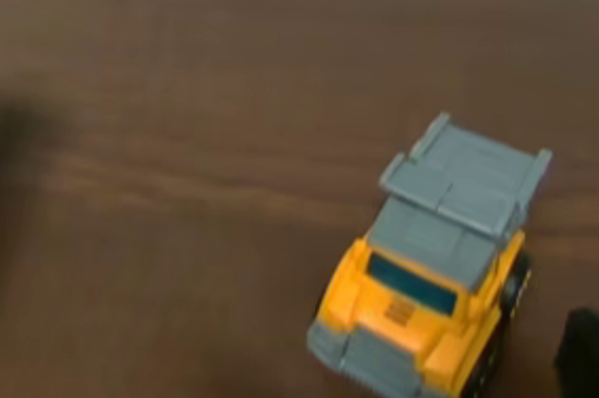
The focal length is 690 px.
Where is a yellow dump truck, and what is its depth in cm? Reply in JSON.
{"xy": [418, 305], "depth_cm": 23.4}
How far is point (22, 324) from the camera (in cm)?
28.2
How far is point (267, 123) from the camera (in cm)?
38.4
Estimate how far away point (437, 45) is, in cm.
44.5
